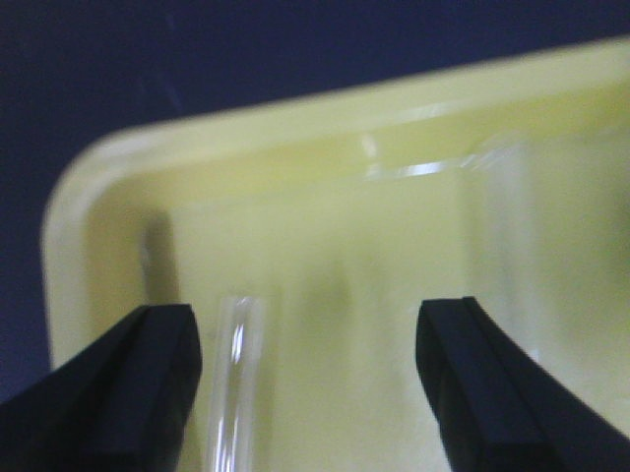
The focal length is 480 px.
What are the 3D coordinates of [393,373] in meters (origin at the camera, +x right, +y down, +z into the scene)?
(0.036, 0.064, 0.197)

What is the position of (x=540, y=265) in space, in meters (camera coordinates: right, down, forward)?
(0.099, 0.021, 0.206)

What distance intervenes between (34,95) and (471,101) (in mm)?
191

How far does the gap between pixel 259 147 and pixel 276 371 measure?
0.090m

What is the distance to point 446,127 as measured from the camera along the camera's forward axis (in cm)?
19.4

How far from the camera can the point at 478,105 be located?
0.614ft

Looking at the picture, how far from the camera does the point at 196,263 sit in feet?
0.675

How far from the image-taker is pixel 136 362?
86 mm

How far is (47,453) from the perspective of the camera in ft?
0.203

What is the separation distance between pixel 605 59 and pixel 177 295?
7.64 inches

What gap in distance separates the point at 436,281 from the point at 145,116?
0.148m

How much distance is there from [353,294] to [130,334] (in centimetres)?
12.4

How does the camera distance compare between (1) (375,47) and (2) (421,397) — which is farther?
(1) (375,47)

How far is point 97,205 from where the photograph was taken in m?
0.181

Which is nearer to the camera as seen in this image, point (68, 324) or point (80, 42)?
point (68, 324)

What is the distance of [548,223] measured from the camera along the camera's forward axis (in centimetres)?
20.9

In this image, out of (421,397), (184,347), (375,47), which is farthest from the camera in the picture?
(375,47)

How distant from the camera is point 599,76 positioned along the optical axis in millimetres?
189

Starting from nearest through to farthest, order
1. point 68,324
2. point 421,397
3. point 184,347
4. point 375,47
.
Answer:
point 184,347 < point 68,324 < point 421,397 < point 375,47

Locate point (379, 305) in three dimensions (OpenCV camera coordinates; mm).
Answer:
(31, 37, 203)

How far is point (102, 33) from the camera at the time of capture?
0.230 m

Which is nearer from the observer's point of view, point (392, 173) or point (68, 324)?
point (68, 324)

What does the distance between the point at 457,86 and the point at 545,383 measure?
13.7 cm
